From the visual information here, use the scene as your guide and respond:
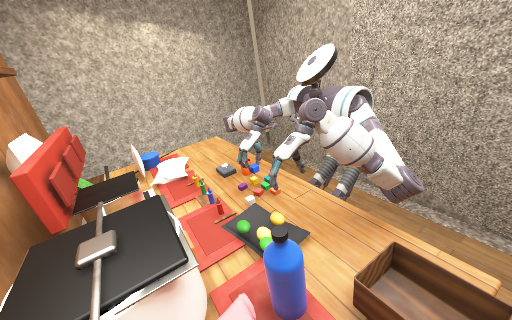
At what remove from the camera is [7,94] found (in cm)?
169.2

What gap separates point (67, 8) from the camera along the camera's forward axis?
2.085m

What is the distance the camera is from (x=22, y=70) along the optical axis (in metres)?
2.045

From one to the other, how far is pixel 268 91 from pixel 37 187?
284.5 cm

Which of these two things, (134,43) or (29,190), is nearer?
(29,190)

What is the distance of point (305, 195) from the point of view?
1151mm

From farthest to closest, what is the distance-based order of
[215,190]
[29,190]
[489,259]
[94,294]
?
[489,259] → [215,190] → [29,190] → [94,294]

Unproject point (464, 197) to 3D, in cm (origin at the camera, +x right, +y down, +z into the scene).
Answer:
(157.7, 28.4, 167.0)

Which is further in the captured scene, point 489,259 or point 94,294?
point 489,259

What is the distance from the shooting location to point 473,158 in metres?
1.542

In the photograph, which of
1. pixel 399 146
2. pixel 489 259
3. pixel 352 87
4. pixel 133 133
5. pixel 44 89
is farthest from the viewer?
pixel 133 133

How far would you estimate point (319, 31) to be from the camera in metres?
2.202

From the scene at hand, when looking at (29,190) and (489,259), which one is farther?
(489,259)

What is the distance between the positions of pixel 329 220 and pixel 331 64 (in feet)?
2.447

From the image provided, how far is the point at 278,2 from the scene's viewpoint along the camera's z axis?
2510 mm

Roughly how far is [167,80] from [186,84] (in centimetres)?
23.3

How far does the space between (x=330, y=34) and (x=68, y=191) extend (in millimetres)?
2354

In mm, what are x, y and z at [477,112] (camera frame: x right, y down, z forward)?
(1445, -310, 1440)

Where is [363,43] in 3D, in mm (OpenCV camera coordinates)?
(919, -996, 1888)

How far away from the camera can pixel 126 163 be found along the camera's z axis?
273.7 cm

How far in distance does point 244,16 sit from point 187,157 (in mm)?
2266

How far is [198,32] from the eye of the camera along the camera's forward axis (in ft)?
9.021

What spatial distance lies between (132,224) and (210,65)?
273.1 cm
